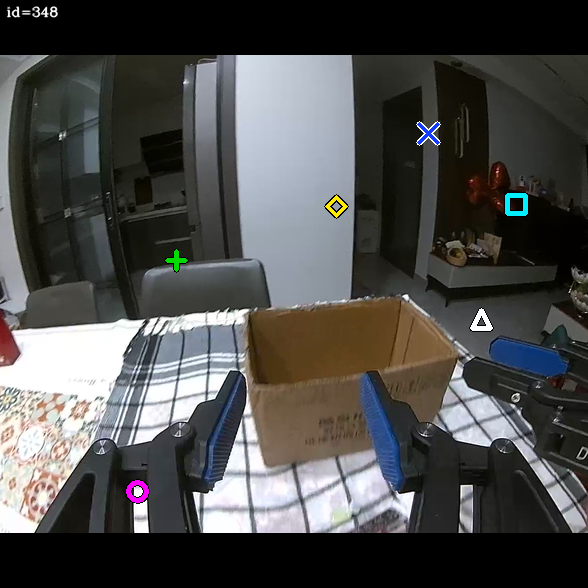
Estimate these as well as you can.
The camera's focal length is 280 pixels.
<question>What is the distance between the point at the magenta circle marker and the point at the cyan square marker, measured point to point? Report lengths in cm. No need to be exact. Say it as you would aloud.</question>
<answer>Three hundred thirty-three centimetres</answer>
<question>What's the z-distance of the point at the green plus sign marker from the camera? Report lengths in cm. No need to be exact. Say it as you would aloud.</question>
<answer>Three hundred twenty-two centimetres</answer>
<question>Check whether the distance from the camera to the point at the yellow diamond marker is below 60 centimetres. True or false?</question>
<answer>False</answer>
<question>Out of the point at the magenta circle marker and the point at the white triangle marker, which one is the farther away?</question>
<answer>The point at the white triangle marker</answer>
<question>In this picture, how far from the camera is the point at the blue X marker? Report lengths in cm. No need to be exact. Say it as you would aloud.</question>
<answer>Two hundred nine centimetres</answer>
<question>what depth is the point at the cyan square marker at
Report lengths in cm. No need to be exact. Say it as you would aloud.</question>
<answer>Two hundred nine centimetres</answer>
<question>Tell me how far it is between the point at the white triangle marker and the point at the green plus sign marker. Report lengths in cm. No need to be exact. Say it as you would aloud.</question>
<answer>Three hundred thirty-five centimetres</answer>
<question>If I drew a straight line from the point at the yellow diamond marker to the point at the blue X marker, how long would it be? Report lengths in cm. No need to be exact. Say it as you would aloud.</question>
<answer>One hundred sixty-seven centimetres</answer>
